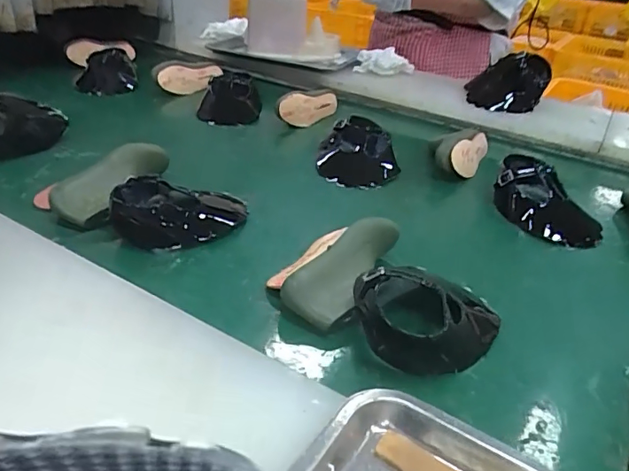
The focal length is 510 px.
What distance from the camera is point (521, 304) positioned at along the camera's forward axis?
58.3cm

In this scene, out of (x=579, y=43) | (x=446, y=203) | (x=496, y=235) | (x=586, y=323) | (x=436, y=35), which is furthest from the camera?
(x=579, y=43)

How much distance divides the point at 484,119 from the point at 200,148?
0.612 meters

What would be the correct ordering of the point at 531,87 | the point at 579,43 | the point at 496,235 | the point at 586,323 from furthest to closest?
the point at 579,43, the point at 531,87, the point at 496,235, the point at 586,323

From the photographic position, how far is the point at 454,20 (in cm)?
114.6

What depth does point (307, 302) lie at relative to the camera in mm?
524

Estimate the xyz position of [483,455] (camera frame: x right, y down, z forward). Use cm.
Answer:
(11.5, 14.9, 34.4)

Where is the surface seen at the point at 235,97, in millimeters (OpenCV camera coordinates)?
(-175, -304, 1119)

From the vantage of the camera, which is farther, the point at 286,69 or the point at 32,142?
the point at 286,69

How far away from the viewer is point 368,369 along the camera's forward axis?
0.489 m

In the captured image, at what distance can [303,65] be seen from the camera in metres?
1.257

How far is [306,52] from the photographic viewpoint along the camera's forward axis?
4.187ft

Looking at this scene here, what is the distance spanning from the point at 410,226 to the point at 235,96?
1.878 ft

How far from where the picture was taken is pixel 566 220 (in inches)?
28.63

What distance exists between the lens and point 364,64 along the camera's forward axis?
120.0 centimetres

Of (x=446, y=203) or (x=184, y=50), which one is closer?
(x=446, y=203)

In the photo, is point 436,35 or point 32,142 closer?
point 32,142

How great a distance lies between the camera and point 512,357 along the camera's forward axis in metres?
0.509

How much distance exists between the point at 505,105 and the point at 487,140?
10.9 centimetres

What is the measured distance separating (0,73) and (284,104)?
69.7cm

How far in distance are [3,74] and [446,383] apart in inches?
48.02

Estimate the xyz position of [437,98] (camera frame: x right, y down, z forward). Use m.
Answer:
(0.270, -0.301, 1.116)

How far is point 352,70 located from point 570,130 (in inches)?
19.87
